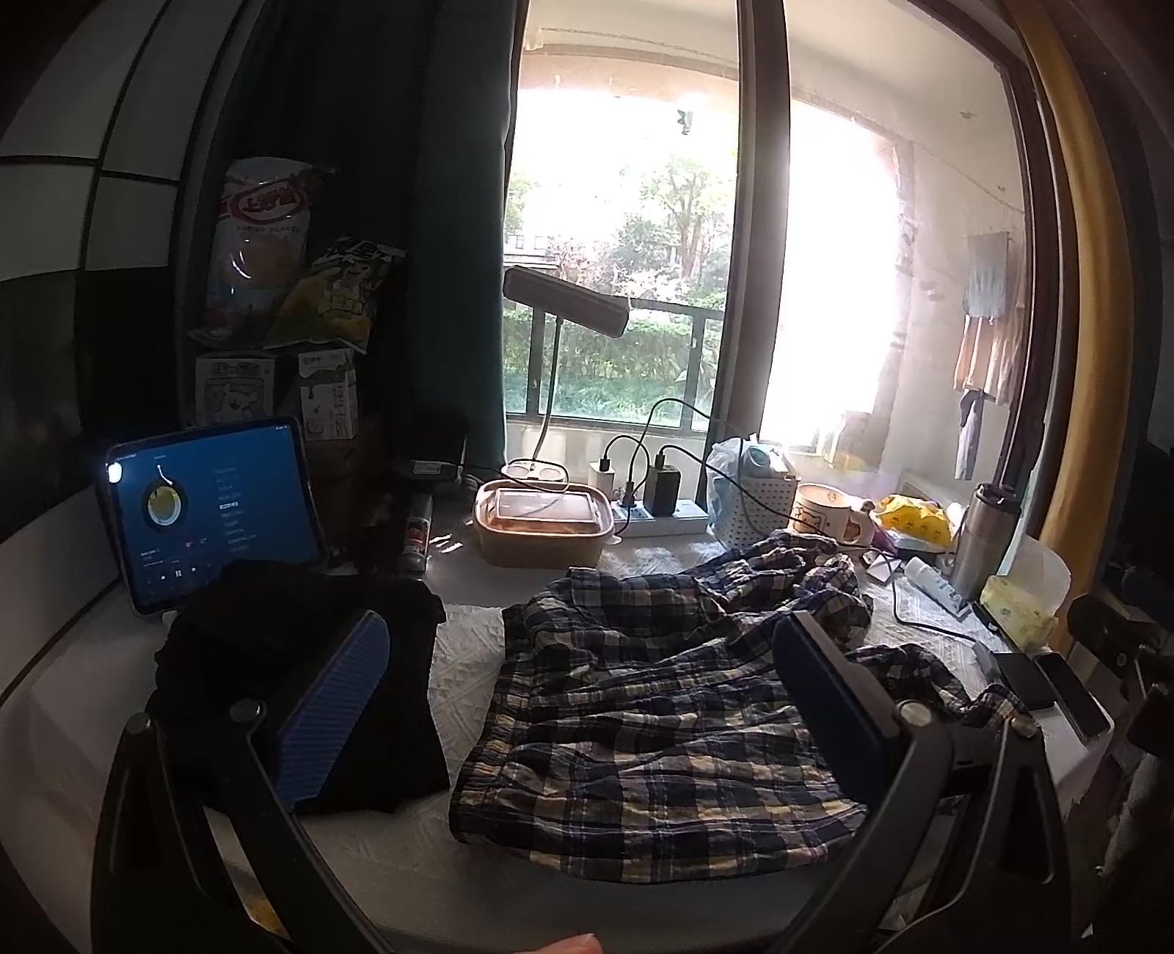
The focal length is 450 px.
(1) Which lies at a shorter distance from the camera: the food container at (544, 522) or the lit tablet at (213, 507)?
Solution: the lit tablet
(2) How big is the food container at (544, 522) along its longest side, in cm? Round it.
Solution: 17 centimetres
